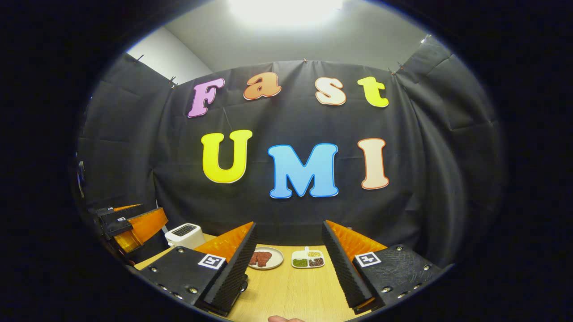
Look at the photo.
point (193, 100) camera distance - 73.9 cm.
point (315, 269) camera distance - 46.5 cm.
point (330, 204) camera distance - 67.0 cm.
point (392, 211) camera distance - 60.4 cm.
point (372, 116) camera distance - 66.1 cm.
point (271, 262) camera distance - 53.6 cm.
